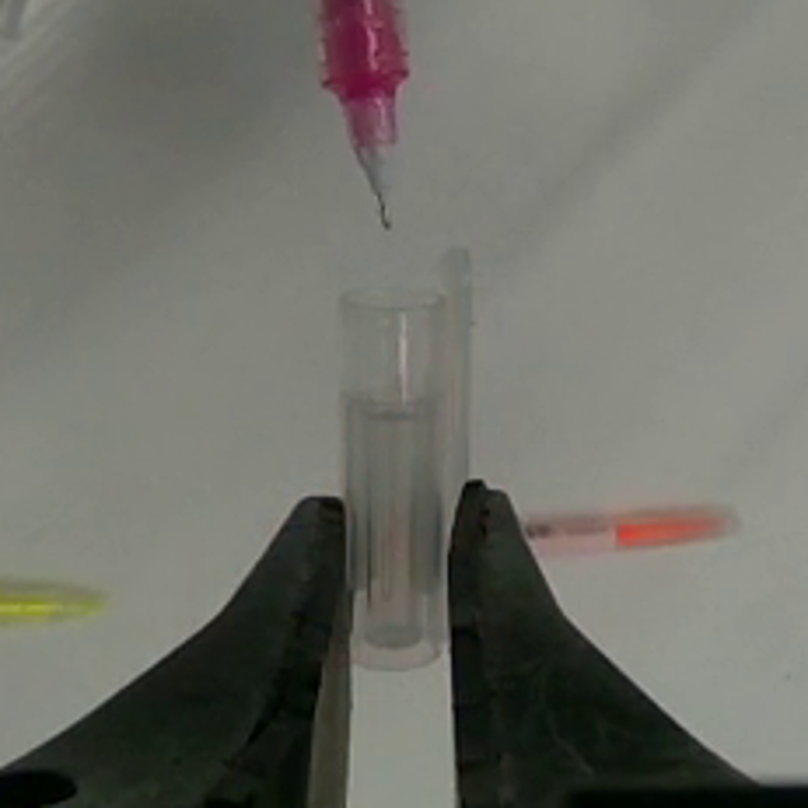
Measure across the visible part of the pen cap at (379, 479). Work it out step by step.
True size ≈ 1.0 cm
Edge pixels: (344, 479), (445, 479)
Size in pixels = 445 - 344 = 101 px
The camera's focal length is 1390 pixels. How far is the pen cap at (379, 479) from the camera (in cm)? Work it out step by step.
Distance = focal length · true size / size in pixels = 1390 · 1.0 / 101 = 13.8 cm
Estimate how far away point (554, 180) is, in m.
0.39
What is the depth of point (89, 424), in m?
0.34
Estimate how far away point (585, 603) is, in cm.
43.3
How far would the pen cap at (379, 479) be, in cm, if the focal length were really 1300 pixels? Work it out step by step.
Distance = focal length · true size / size in pixels = 1300 · 1.0 / 101 = 12.9 cm
